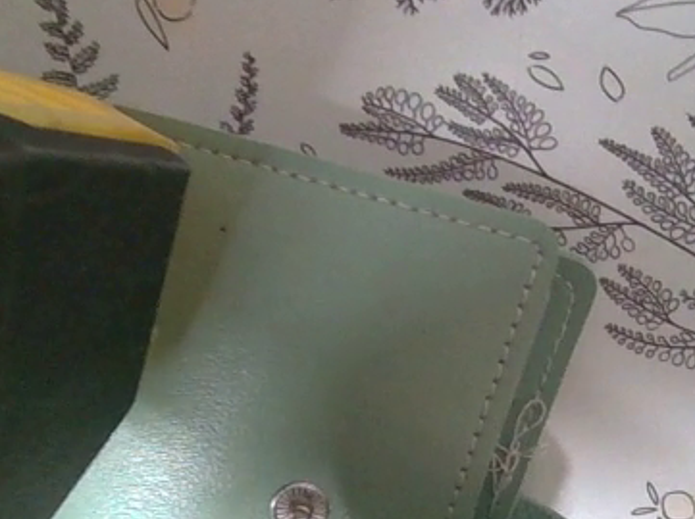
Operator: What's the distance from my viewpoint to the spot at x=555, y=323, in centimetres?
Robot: Roughly 11.8 cm.
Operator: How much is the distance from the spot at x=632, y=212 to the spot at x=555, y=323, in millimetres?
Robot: Approximately 23 mm.
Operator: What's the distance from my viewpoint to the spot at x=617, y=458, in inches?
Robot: 5.0 in or so.
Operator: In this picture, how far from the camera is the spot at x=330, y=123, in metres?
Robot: About 0.125 m.
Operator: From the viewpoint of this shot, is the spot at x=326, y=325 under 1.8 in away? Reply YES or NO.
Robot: NO
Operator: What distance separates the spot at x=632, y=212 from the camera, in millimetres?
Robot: Approximately 123 mm.
